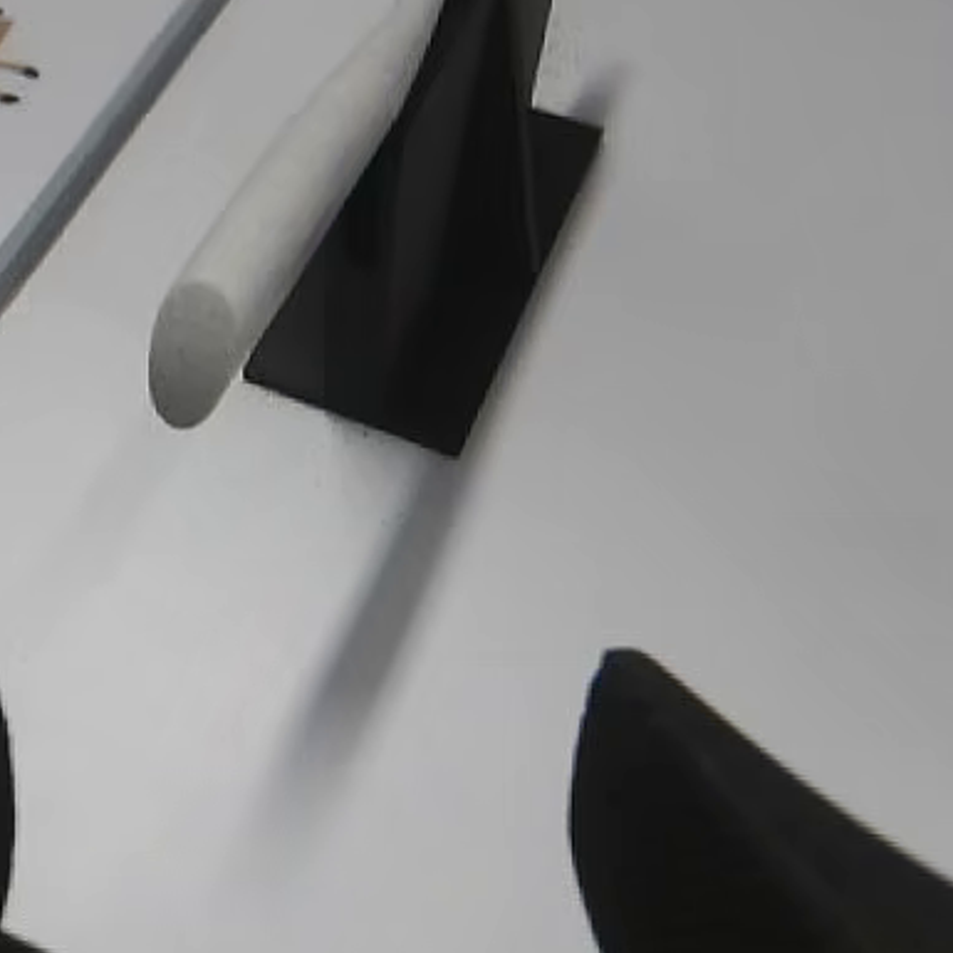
remaining gripper advance to the knife handle at (290,189) (m) = 0.163
